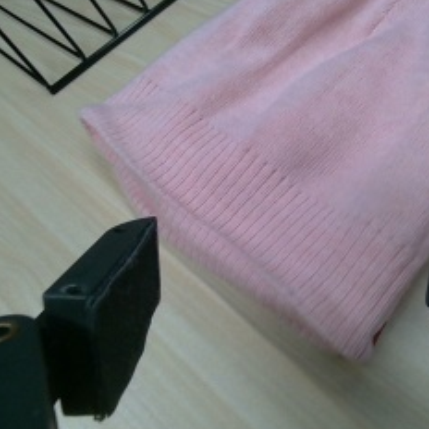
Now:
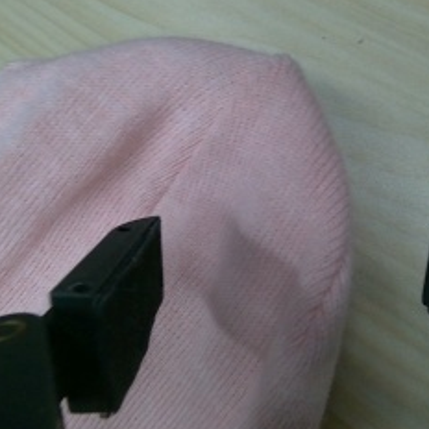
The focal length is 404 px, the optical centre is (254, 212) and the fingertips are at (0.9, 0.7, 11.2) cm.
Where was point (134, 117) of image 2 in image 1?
out of view
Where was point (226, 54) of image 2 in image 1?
out of view
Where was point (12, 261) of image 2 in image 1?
[279, 58]
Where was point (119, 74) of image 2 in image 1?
out of view
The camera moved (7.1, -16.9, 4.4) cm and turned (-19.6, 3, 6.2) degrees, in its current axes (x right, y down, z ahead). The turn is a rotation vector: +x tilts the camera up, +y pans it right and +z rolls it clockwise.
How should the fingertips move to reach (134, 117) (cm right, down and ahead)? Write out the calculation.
In image 1: out of view, so can't triangulate
Depth ≈ 12.0 cm
Right of the camera = (x − centre x) × depth ÷ focal length = (134 − 254) × 12.0 ÷ 404 = -3.6 cm
Down from the camera = (y − centre y) × depth ÷ focal length = (117 − 212) × 12.0 ÷ 404 = -2.8 cm
Offset = (right, down, depth) − fingertips = (-3.6, -2.8, 12.0) − (0.9, 0.7, 11.2) = (-4.5, -3.5, 0.8) cm
Between the fingers? no
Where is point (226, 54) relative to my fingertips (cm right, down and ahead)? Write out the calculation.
In image 1: out of view, so can't triangulate
Depth ≈ 11.8 cm
Right of the camera = (x − centre x) × depth ÷ focal length = (226 − 254) × 11.8 ÷ 404 = -0.8 cm
Down from the camera = (y − centre y) × depth ÷ focal length = (54 − 212) × 11.8 ÷ 404 = -4.6 cm
Offset = (right, down, depth) − fingertips = (-0.8, -4.6, 11.8) − (0.9, 0.7, 11.2) = (-1.7, -5.3, 0.6) cm
Between the fingers? no
